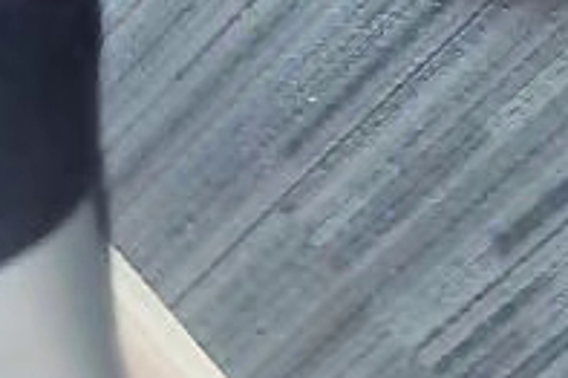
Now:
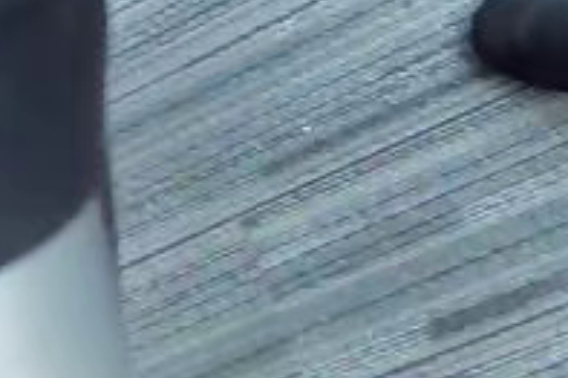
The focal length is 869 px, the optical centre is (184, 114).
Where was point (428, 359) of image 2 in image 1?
[504, 275]
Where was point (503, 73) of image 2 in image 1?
out of view
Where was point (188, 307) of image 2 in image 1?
[262, 307]
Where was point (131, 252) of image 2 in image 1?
[187, 274]
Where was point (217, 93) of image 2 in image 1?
[215, 96]
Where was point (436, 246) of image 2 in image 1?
[475, 167]
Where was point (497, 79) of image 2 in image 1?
out of view
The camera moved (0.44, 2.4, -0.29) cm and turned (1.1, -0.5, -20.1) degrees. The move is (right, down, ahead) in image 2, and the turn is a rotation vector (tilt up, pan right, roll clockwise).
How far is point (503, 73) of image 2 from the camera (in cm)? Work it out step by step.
Same point in image 1: out of view, so can't triangulate
Depth ≈ 58.0 cm
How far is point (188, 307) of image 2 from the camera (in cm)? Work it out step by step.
Same point in image 1: (262, 307)
Lens distortion: small
Without the rotation = (262, 307) rotated by (-1.1, 0.5, 20.1) degrees = (196, 341)
Disparity in y = 341 - 307 = 34 px
Pixels from centre = 341 - 114 = 227 px
Depth = (focal length * move down - pixels from centre * move ahead) / disparity = (869 * 2.4 - 227 * (-0.29)) / 34 = (2085.6 - (-65.83)) / 34 = 2151.43 / 34 = 63.3 cm
